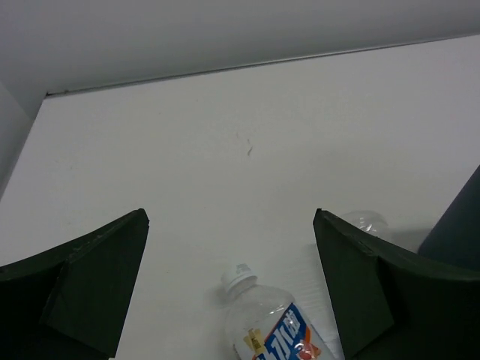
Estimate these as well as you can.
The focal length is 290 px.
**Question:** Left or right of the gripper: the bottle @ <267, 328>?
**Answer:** Right.

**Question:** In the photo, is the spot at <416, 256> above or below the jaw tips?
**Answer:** Below.

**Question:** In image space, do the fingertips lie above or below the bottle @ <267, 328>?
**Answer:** Above.

